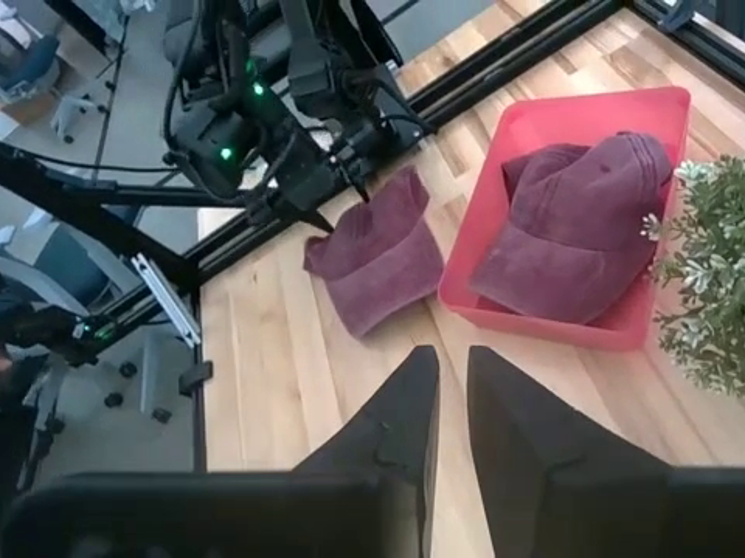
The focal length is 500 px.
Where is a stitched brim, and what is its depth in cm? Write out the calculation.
Position in the image: (398, 278)
Edge pixels: (338, 314), (438, 248)
Size in pixels = √((438 − 338)² + (314 − 248)²) = 120 px
True size ≈ 13.7 cm
Distance from the camera = focal length × true size ÷ size in pixels = 500 × 13.7 ÷ 120 = 57.1 cm
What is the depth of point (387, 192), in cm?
60.1
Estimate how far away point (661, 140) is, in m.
0.464
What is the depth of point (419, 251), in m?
0.570
